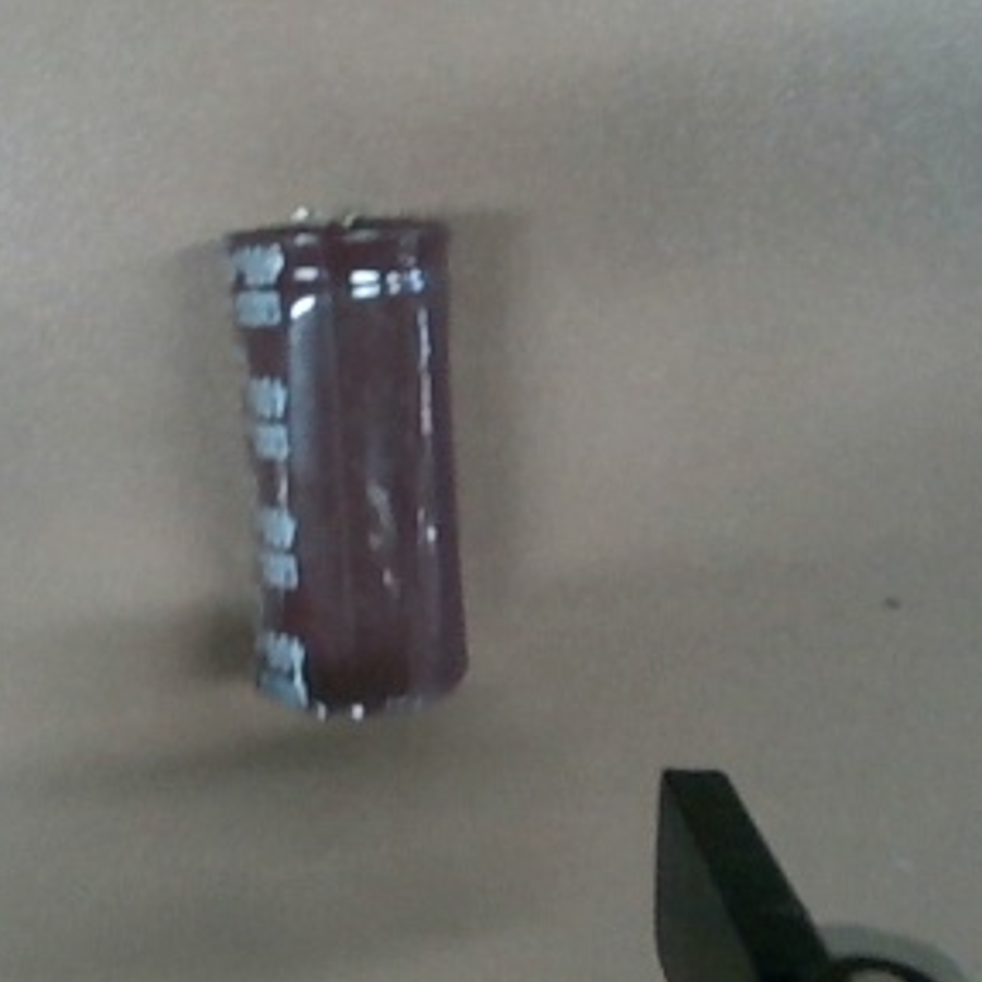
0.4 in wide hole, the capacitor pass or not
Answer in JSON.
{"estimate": false}

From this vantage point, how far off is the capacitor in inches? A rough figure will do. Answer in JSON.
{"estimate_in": 6}

